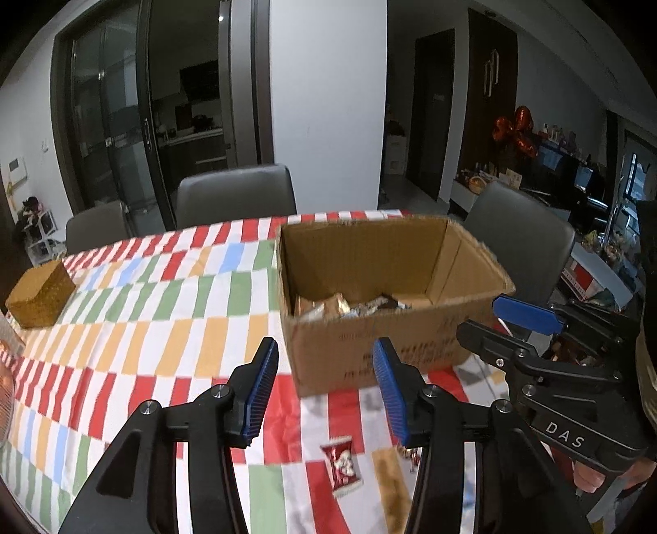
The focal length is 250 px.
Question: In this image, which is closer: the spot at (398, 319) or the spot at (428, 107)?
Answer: The spot at (398, 319).

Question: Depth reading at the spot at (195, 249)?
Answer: Approx. 20.5 in.

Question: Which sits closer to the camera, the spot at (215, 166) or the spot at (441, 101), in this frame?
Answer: The spot at (441, 101).

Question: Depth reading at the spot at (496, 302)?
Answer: Approx. 6.0 in.

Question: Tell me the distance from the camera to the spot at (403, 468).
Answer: Approx. 8.0 in.

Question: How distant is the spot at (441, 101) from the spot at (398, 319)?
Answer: Approx. 119.4 in.

